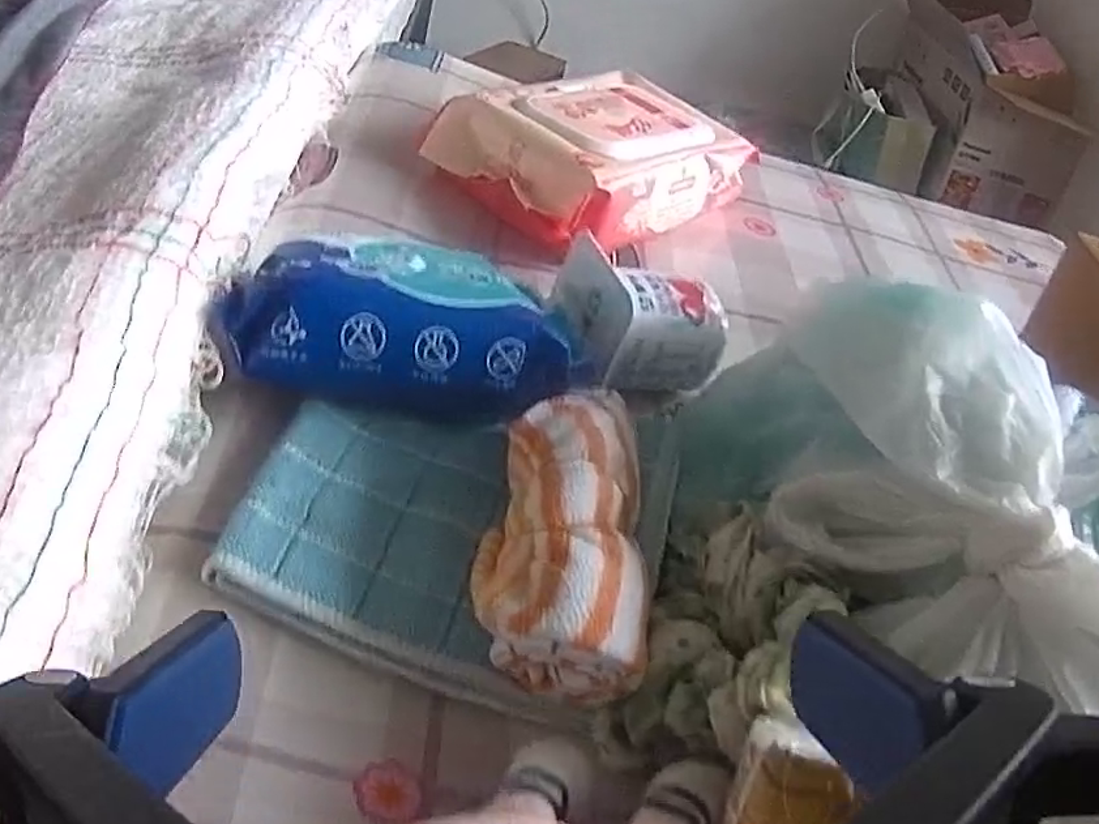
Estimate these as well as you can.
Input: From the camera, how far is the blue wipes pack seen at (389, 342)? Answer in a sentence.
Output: The blue wipes pack seen at (389, 342) sits about 0.343 m away.
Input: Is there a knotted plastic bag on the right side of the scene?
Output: Yes, a knotted plastic bag is on the right.
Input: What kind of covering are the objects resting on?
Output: A pale checked cloth with flowers
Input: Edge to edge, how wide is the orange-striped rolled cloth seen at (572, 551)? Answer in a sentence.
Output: It's about 0.051 m across.
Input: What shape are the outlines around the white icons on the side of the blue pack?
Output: Round, like circles
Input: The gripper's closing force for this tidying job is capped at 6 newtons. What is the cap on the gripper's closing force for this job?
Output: 6 newtons
